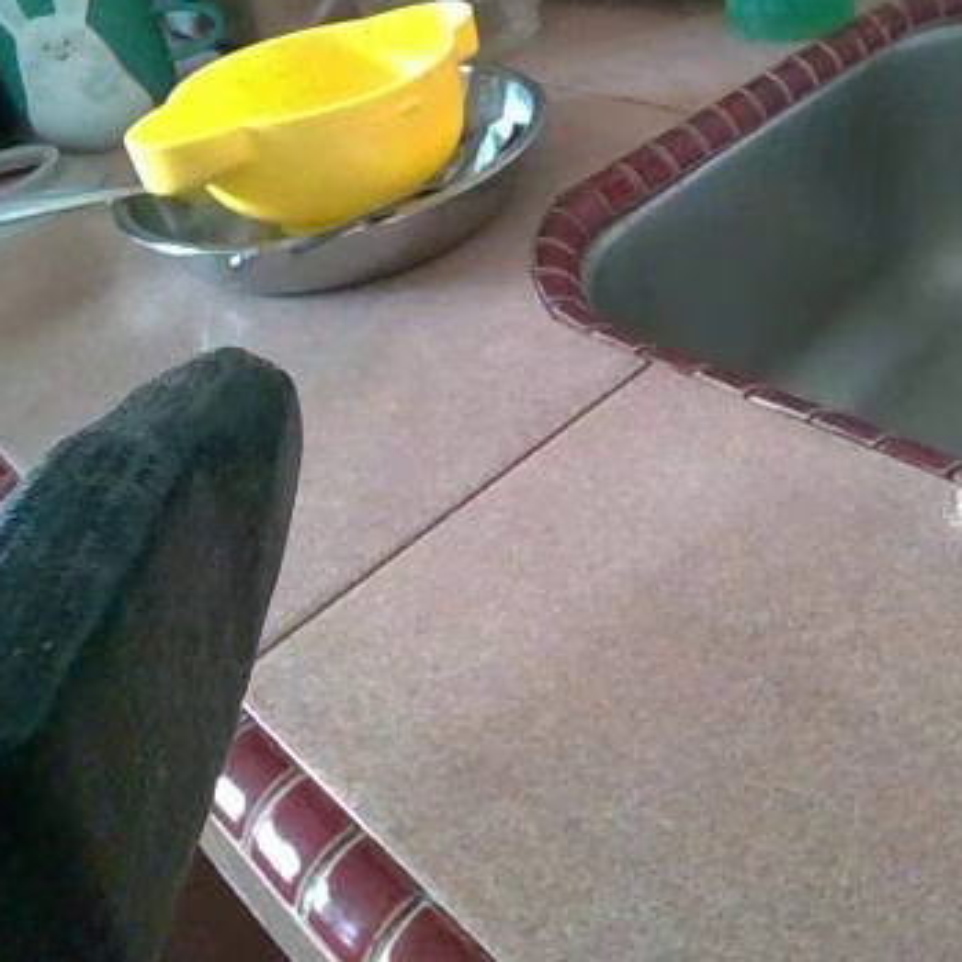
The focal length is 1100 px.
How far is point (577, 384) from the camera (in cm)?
31.0
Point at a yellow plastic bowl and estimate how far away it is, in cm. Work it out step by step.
Location: (326, 125)
Edges: (137, 169), (462, 94)
Size in the image = sqrt((462 - 137)^2 + (169 - 94)^2) = 334 px
Actual size: about 11.3 cm
Distance from the camera = focal length * actual size / size in the image = 1100 * 11.3 / 334 = 37.2 cm
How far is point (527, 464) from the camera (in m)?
0.284
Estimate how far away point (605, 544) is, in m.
0.254
